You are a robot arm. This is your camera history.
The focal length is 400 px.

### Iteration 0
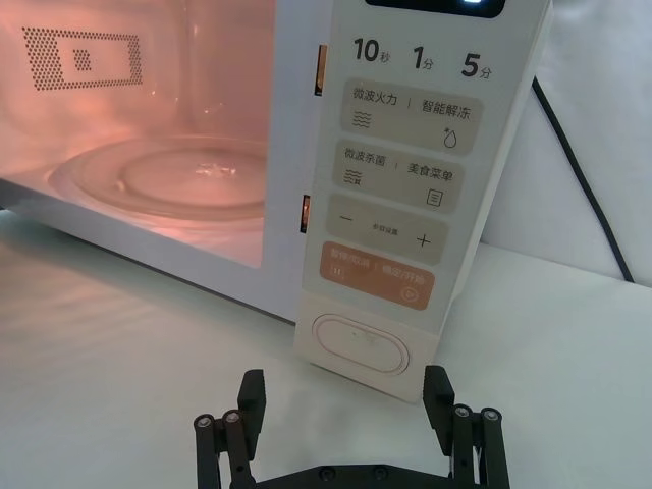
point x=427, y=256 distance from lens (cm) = 18.9

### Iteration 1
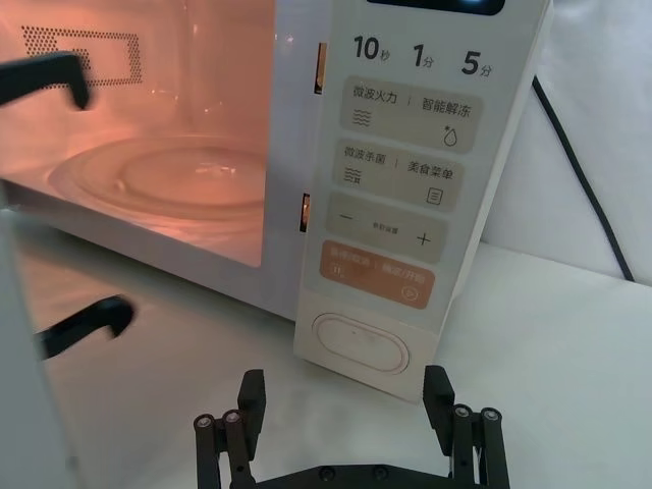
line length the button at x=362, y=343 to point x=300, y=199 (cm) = 8.8
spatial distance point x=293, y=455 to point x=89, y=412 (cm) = 11.3
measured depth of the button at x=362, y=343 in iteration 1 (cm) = 22.7
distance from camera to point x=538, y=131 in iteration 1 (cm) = 41.2
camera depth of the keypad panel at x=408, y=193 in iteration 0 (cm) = 18.0
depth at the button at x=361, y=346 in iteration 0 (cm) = 22.8
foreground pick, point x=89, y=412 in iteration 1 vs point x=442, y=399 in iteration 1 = point x=442, y=399 in iteration 1
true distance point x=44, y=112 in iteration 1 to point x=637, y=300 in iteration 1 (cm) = 65.1
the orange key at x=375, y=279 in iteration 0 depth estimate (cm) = 20.5
